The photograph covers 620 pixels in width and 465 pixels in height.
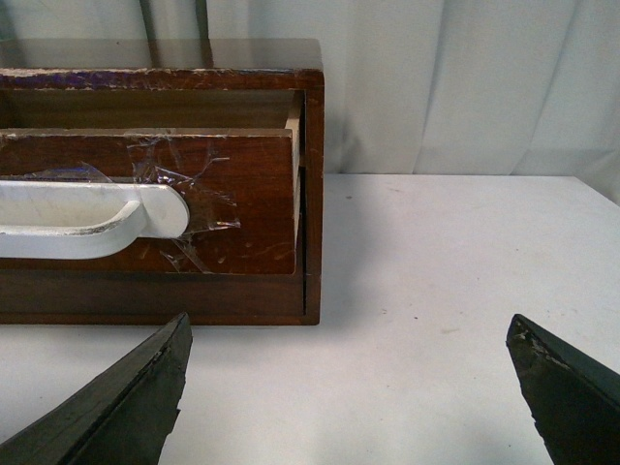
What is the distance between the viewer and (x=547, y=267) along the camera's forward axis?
42.7 centimetres

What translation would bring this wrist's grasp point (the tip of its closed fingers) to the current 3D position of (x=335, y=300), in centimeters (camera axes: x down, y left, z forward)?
(4.0, -1.7, 27.7)

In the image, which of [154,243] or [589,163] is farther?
[589,163]

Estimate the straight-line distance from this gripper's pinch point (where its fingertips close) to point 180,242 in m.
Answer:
0.13

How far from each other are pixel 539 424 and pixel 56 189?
0.688 feet

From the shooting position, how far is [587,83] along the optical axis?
0.54 m

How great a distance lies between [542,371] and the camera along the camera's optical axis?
8.6 cm

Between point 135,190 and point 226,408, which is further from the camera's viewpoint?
point 226,408

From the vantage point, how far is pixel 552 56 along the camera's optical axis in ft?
1.70

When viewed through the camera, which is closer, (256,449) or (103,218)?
(103,218)

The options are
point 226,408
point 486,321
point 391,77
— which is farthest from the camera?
point 391,77

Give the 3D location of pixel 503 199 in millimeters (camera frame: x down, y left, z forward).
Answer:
(-56, -285, 567)

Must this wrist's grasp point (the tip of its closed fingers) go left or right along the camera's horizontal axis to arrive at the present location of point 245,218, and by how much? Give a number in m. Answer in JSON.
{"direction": "left", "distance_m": 0.041}

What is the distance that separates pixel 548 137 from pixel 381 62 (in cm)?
29.0

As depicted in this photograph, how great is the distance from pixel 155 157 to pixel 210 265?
0.214ft

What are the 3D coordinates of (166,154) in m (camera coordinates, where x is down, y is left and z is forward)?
(-0.038, 0.066, 0.177)

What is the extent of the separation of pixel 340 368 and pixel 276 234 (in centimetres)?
15.6

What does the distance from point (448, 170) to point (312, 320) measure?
1.341ft

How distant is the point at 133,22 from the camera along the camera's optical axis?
50.3 cm

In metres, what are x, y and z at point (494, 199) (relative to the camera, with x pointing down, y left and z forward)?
(-0.056, -0.272, 0.567)

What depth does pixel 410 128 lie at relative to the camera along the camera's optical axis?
58.3 cm

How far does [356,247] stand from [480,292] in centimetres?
14.3

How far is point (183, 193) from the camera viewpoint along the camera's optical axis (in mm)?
187

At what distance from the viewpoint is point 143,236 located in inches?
7.76

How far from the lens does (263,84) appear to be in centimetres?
23.7

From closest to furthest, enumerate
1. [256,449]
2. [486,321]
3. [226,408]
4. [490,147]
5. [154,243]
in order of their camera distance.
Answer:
1. [154,243]
2. [256,449]
3. [226,408]
4. [486,321]
5. [490,147]

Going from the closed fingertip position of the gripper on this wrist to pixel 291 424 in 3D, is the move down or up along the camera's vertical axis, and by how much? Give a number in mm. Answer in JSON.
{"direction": "down", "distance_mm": 108}
